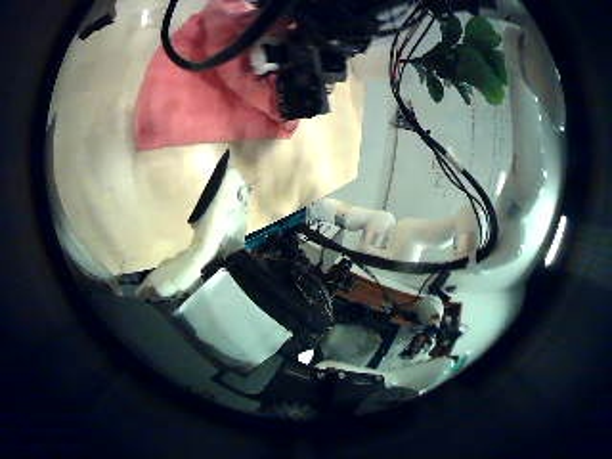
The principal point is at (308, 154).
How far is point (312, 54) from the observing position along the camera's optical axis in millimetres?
119

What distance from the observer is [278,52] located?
13.6 centimetres

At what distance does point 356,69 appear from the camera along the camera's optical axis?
60.7 cm

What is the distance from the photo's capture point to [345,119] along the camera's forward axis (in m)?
0.61

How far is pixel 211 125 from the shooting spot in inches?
7.60

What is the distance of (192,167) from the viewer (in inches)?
7.89

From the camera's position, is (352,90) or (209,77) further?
(352,90)

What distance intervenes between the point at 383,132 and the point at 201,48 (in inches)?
49.79

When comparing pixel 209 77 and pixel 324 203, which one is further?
pixel 324 203

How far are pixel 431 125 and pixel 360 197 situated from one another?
89.2 cm

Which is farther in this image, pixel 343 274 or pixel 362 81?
pixel 362 81

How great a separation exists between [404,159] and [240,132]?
3.948ft

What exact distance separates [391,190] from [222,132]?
1292 millimetres

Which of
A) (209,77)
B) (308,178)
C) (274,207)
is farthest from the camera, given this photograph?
(308,178)

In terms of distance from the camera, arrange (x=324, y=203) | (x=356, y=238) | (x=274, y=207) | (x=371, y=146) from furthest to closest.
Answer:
(x=356, y=238)
(x=371, y=146)
(x=324, y=203)
(x=274, y=207)

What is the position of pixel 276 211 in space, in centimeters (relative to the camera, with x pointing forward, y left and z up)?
(37.2, 8.7, -15.3)

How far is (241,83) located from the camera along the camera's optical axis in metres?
0.19

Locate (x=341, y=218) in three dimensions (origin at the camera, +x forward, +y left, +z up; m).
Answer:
(0.479, -0.117, -0.226)

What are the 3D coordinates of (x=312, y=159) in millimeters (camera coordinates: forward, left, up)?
(469, -14, -15)

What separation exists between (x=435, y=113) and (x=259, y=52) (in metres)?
1.26

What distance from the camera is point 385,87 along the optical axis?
3.484 ft

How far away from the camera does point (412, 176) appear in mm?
1006

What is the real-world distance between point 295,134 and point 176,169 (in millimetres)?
286
